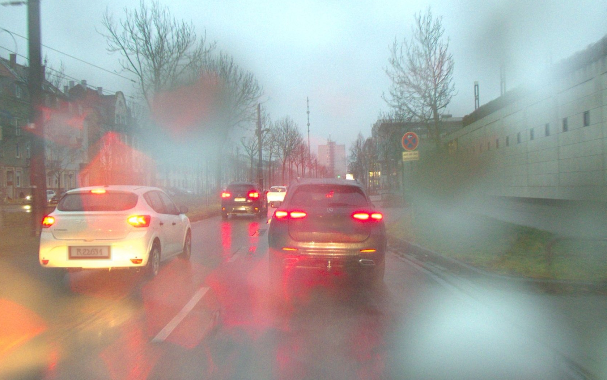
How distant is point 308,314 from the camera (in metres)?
8.22

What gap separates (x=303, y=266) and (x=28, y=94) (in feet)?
42.1

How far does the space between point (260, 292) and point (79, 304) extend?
8.56ft

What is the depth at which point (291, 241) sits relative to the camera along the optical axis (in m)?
8.34

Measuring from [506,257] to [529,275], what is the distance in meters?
1.51

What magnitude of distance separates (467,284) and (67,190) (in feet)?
20.4

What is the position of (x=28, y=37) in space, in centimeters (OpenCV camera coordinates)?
(-660, -348, 1424)

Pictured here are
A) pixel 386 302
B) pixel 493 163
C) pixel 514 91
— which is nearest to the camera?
pixel 386 302

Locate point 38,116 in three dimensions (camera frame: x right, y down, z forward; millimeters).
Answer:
(-7876, -2076, 17680)

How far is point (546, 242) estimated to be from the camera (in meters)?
11.4

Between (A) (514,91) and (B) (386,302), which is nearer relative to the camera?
(B) (386,302)

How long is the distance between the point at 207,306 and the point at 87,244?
87.1 inches

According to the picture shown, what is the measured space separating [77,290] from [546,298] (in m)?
6.47

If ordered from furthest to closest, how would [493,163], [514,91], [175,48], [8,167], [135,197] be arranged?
1. [493,163]
2. [514,91]
3. [175,48]
4. [8,167]
5. [135,197]

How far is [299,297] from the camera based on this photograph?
27.0 ft

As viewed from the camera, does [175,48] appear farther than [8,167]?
Yes

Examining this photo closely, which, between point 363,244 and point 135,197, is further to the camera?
point 135,197

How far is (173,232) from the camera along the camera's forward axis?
10.6m

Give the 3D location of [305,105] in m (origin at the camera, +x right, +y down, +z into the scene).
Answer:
(0.03, -1.13, 8.20)

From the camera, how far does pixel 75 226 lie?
8598 mm

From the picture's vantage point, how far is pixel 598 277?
7801 mm

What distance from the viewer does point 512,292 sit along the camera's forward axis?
810 centimetres

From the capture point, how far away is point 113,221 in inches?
341
